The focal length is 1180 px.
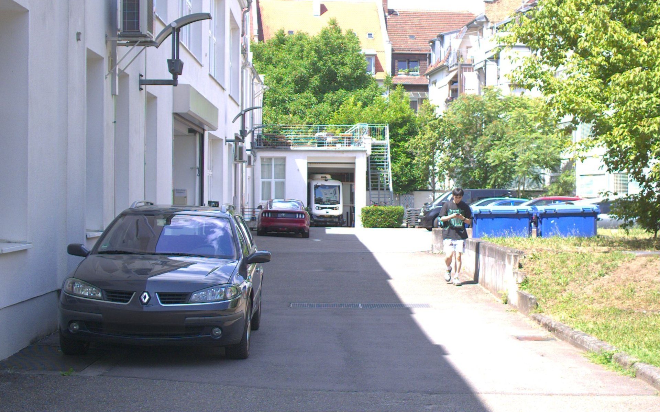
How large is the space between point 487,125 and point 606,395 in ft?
197

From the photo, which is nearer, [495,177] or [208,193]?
[208,193]

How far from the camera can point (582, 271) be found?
16805 millimetres

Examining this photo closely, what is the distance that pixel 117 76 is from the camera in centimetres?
1558

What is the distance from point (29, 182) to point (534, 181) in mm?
56950

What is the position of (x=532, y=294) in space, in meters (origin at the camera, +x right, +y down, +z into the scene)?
(2.89, 1.30, 16.65)

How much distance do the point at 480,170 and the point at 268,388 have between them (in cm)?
5765

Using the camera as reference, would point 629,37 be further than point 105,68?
Yes

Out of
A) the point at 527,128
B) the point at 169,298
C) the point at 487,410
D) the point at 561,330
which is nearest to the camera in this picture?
the point at 487,410

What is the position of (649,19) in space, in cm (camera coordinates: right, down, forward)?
(520, -294, 1903)

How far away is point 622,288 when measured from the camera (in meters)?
15.9

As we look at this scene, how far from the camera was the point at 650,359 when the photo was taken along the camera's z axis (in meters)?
10.8

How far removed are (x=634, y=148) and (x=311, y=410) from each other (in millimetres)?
10490

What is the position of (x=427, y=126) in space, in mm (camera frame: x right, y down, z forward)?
(6053, -4557, 71409)

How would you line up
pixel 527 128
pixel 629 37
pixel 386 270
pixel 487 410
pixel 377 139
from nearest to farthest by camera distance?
pixel 487 410
pixel 629 37
pixel 386 270
pixel 377 139
pixel 527 128

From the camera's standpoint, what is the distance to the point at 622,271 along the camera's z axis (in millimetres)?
16537

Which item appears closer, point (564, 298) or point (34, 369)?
point (34, 369)

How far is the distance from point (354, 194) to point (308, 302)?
45793mm

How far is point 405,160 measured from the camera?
70.2 metres

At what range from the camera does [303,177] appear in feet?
194

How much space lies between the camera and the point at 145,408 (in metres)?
8.71

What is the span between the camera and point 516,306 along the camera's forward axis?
1773cm

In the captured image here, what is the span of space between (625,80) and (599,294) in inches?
130
